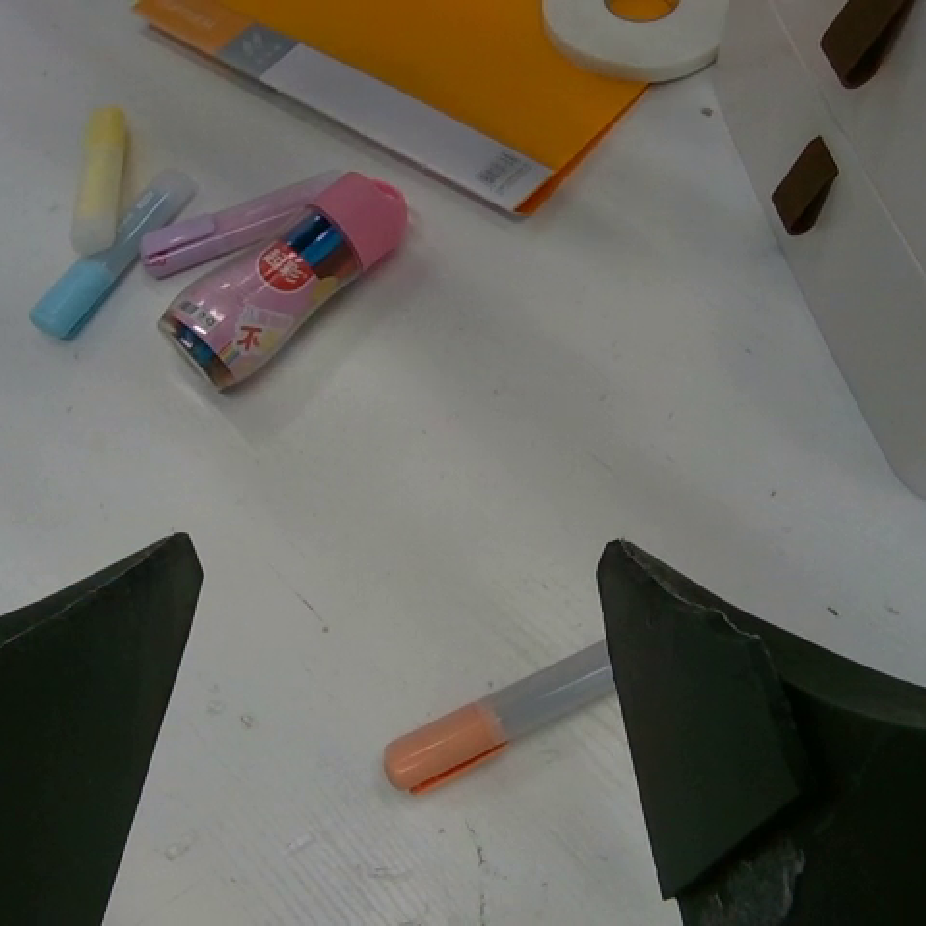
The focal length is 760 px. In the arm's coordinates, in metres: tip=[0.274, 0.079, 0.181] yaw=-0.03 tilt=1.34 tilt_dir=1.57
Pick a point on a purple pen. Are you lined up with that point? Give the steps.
Purple pen: pixel (226, 224)
Going straight down, the gripper lands at: (470, 698)
Error right in the image ≈ -0.123 m
Error up in the image ≈ 0.243 m
Image right, in the arm's axes = (cos(yaw), sin(yaw)) = (cos(-0.03), sin(-0.03)) = (1.000, -0.030)
Image up, in the arm's axes = (-sin(yaw), cos(yaw)) = (0.030, 1.000)
Move = error right * image right + error up * image up = -0.123 * (1.000, -0.030) + 0.243 * (0.030, 1.000) = (-0.116, 0.247) m
Target = tip + move = (0.274, 0.079) + (-0.116, 0.247) = (0.158, 0.326) m
Length of the move = sqrt((-0.116)^2 + 0.247^2) = 0.273 m
Lined up (within 0.02 m)? 0.273 >= 0.02, so no
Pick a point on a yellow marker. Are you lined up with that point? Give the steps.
Yellow marker: pixel (101, 170)
Going straight down, the gripper lands at: (470, 698)
Error right in the image ≈ -0.198 m
Error up in the image ≈ 0.283 m
Image right, in the arm's axes = (cos(yaw), sin(yaw)) = (cos(-0.03), sin(-0.03)) = (1.000, -0.030)
Image up, in the arm's axes = (-sin(yaw), cos(yaw)) = (0.030, 1.000)
Move = error right * image right + error up * image up = -0.198 * (1.000, -0.030) + 0.283 * (0.030, 1.000) = (-0.190, 0.289) m
Target = tip + move = (0.274, 0.079) + (-0.190, 0.289) = (0.084, 0.368) m
Length of the move = sqrt((-0.190)^2 + 0.289^2) = 0.346 m
Lined up (within 0.02 m)? 0.346 >= 0.02, so no
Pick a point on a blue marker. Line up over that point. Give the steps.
Blue marker: pixel (101, 286)
Going straight down, the gripper lands at: (470, 698)
Error right in the image ≈ -0.191 m
Error up in the image ≈ 0.213 m
Image right, in the arm's axes = (cos(yaw), sin(yaw)) = (cos(-0.03), sin(-0.03)) = (1.000, -0.030)
Image up, in the arm's axes = (-sin(yaw), cos(yaw)) = (0.030, 1.000)
Move = error right * image right + error up * image up = -0.191 * (1.000, -0.030) + 0.213 * (0.030, 1.000) = (-0.185, 0.219) m
Target = tip + move = (0.274, 0.079) + (-0.185, 0.219) = (0.089, 0.298) m
Length of the move = sqrt((-0.185)^2 + 0.219^2) = 0.287 m
Lined up before moving (within 0.02 m)? 0.287 >= 0.02, so no
